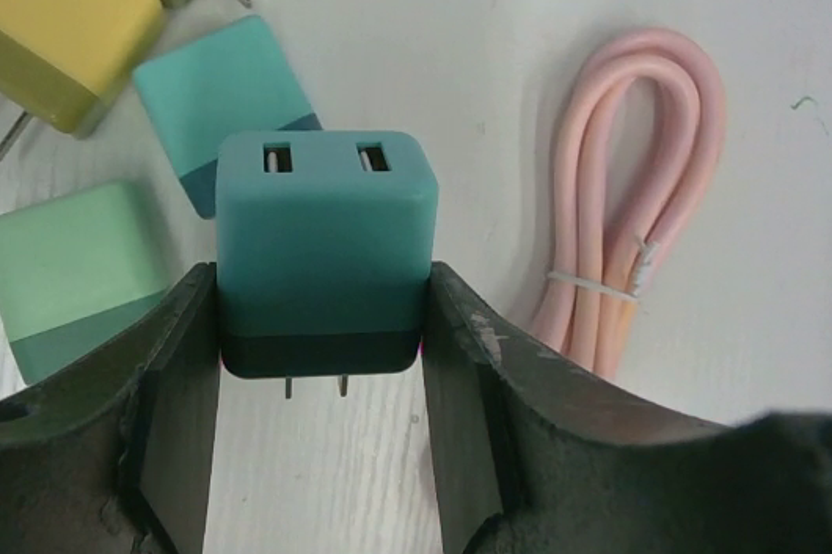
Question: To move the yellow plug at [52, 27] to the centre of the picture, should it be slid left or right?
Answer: right

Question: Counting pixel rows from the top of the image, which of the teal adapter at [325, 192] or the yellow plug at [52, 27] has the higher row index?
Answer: the teal adapter

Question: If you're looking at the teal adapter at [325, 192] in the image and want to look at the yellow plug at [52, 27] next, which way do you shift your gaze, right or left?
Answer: left

